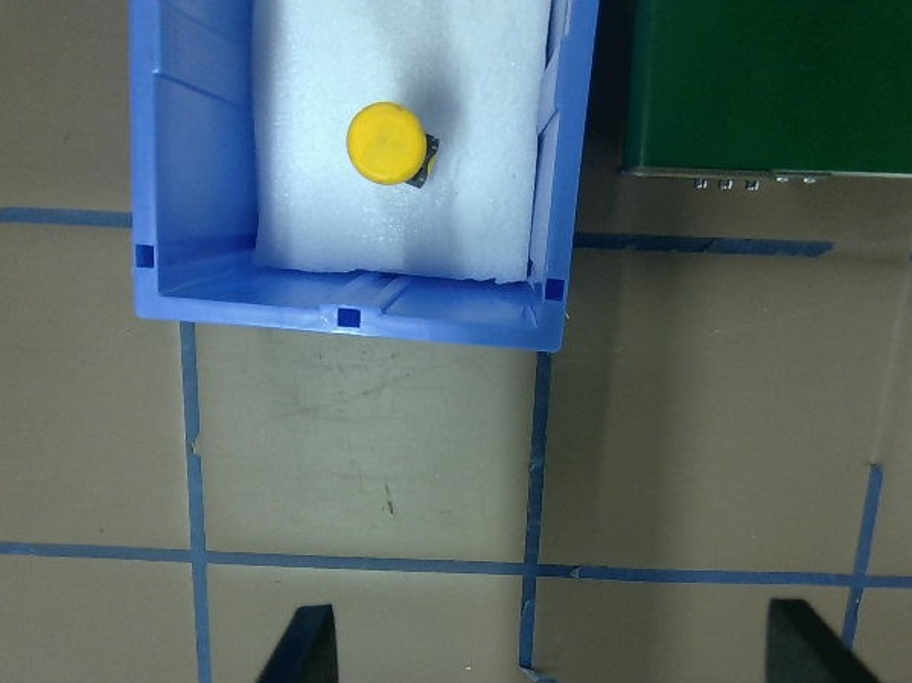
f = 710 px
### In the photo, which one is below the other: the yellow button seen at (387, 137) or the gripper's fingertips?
The gripper's fingertips

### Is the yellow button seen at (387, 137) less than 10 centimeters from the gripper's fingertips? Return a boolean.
False

